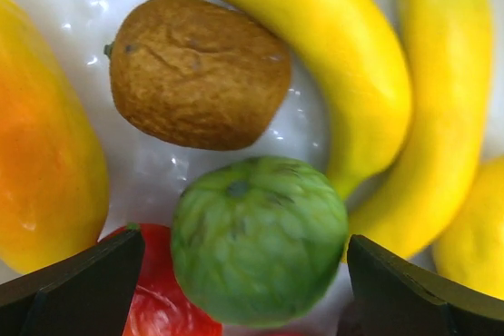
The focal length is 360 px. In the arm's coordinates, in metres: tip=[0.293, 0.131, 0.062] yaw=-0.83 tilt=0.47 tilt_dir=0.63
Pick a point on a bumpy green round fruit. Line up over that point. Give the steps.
Bumpy green round fruit: pixel (259, 240)
Spot straight below the gripper: (241, 243)
Offset right in the picture ≈ 0.006 m
Offset up in the picture ≈ 0.017 m
Picture right, in the arm's axes = (cos(yaw), sin(yaw)) = (cos(-0.83), sin(-0.83)) = (0.675, -0.738)
Picture up, in the arm's axes = (-sin(yaw), cos(yaw)) = (0.738, 0.675)
Move = offset right · picture right + offset up · picture up = 0.006 · (0.675, -0.738) + 0.017 · (0.738, 0.675) = (0.017, 0.007) m
Target = tip + move = (0.293, 0.131) + (0.017, 0.007) = (0.310, 0.138) m
Length of the move = √(0.017² + 0.007²) = 0.018 m
Lined up before moving (within 0.02 m)? 0.018 < 0.02, so yes
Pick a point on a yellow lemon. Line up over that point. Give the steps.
Yellow lemon: pixel (499, 231)
Spot straight below the gripper: (241, 243)
Offset right in the picture ≈ 0.110 m
Offset up in the picture ≈ 0.004 m
Picture right, in the arm's axes = (cos(yaw), sin(yaw)) = (cos(-0.83), sin(-0.83)) = (0.675, -0.738)
Picture up, in the arm's axes = (-sin(yaw), cos(yaw)) = (0.738, 0.675)
Move = offset right · picture right + offset up · picture up = 0.110 · (0.675, -0.738) + 0.004 · (0.738, 0.675) = (0.077, -0.078) m
Target = tip + move = (0.293, 0.131) + (0.077, -0.078) = (0.370, 0.053) m
Length of the move = √(0.077² + (-0.078)²) = 0.110 m
Lined up before moving (within 0.02 m)? 0.110 ≥ 0.02, so no
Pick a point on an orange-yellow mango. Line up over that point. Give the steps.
Orange-yellow mango: pixel (27, 149)
Spot straight below the gripper: (241, 243)
Offset right in the picture ≈ -0.074 m
Offset up in the picture ≈ 0.043 m
Picture right, in the arm's axes = (cos(yaw), sin(yaw)) = (cos(-0.83), sin(-0.83)) = (0.675, -0.738)
Picture up, in the arm's axes = (-sin(yaw), cos(yaw)) = (0.738, 0.675)
Move = offset right · picture right + offset up · picture up = -0.074 · (0.675, -0.738) + 0.043 · (0.738, 0.675) = (-0.018, 0.084) m
Target = tip + move = (0.293, 0.131) + (-0.018, 0.084) = (0.275, 0.215) m
Length of the move = √((-0.018)² + 0.084²) = 0.086 m
Lined up before moving (within 0.02 m)? 0.086 ≥ 0.02, so no
